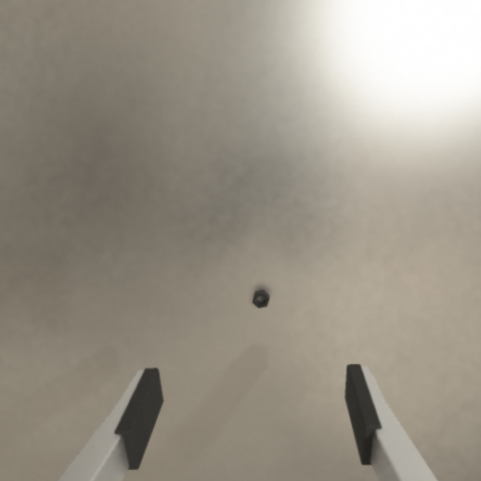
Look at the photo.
Question: Tell me the end-effector-frame translation to the point at (x=293, y=89). Give it in mm. Digits only. Use signs: + is right and down and forward.
Answer: [+19, -118, +81]

Question: Estimate the distance between the camera and the nut. Give it in mm. Digits only.
Answer: 235

Question: Quick check: fingertips to the point at (x=3, y=242), along the approach axis, how far, in mm? Digits only.
Answer: 83

Question: To grab the point at (x=3, y=242), do I steer left or right?
Answer: left

Question: What vertical correction in the tool frame aligns the tool tip with the point at (x=3, y=242), in mm? Digits only. Use signs: + is down.
Answer: -34

